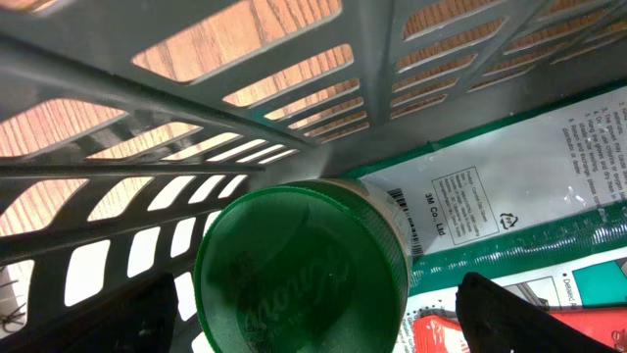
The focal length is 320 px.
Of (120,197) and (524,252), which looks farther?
(524,252)

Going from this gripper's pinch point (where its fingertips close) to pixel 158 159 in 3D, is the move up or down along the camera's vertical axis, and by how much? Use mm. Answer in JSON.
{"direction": "up", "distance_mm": 39}

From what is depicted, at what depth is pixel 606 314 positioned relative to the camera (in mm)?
145

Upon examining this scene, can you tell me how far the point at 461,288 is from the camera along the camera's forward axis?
3.70 inches

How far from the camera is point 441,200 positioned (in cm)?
16.0

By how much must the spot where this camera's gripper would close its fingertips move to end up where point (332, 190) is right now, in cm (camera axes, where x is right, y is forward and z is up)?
(0.6, 0.2, 3.0)

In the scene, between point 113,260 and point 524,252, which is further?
point 524,252

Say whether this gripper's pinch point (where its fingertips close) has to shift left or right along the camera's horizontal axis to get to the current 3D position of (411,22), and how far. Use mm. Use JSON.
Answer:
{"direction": "right", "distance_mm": 18}

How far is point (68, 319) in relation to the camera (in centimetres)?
9.8

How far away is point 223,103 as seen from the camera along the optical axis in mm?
64

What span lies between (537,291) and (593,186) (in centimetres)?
5.6

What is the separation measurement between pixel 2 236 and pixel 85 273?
0.105 feet

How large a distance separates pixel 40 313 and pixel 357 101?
112 mm

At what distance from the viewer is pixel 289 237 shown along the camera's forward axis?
3.73 inches

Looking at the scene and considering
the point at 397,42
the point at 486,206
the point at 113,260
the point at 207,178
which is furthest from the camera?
the point at 486,206

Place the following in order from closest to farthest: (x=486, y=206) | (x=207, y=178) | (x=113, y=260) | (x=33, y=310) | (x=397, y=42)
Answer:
(x=397, y=42) → (x=33, y=310) → (x=113, y=260) → (x=207, y=178) → (x=486, y=206)

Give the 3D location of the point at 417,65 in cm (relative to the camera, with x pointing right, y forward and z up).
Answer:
(2.8, 8.6, 3.0)

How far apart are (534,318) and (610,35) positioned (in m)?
0.120

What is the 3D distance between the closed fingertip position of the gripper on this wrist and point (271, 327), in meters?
0.017

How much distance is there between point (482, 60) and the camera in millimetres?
102

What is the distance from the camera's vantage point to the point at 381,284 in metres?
0.089

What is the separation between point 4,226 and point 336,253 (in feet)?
0.265

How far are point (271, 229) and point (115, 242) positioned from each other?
2.27 inches

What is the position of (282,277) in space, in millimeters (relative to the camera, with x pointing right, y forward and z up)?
(-10, 96, -30)

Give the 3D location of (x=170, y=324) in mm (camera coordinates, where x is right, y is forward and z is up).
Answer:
(-43, 93, -43)

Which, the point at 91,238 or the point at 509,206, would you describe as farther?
the point at 509,206

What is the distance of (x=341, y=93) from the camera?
0.287 ft
